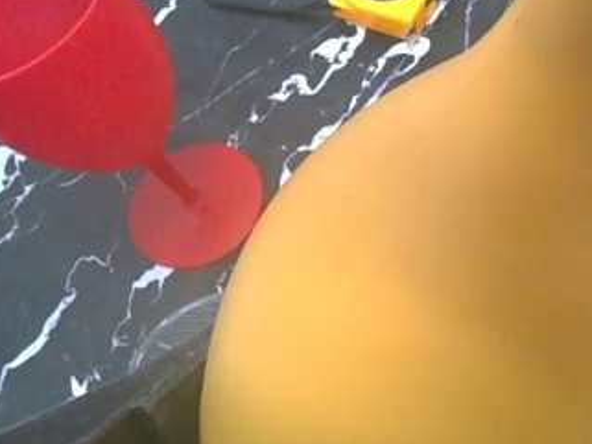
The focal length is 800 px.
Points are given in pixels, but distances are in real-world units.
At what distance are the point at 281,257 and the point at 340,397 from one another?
17 millimetres

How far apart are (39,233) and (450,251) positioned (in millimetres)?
428

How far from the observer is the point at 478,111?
0.237 ft

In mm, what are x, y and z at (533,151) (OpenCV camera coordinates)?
(22, -6, 70)

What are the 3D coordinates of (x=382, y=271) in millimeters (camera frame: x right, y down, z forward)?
(9, 5, 78)

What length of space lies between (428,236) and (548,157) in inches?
0.54

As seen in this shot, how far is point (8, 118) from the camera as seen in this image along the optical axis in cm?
31.5

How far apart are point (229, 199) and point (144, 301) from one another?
0.07 meters

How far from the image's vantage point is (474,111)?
2.86 inches

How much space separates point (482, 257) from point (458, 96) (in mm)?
15

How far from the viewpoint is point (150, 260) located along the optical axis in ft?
1.47

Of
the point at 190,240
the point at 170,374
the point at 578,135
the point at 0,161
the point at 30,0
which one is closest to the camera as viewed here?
the point at 578,135

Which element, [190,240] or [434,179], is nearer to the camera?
[434,179]

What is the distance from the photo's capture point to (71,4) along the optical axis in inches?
14.11

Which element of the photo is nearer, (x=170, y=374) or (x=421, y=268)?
(x=421, y=268)

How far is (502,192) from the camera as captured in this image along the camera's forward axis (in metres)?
0.07

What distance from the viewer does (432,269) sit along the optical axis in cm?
7.6

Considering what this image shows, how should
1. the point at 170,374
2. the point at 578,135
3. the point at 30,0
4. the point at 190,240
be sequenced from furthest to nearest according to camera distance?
the point at 190,240 → the point at 30,0 → the point at 170,374 → the point at 578,135

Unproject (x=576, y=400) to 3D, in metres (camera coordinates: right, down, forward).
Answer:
(0.028, 0.018, 0.075)

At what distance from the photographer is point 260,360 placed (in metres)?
0.09

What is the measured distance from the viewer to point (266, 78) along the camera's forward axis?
477 mm

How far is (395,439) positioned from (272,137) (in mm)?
387

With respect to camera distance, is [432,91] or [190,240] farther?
[190,240]
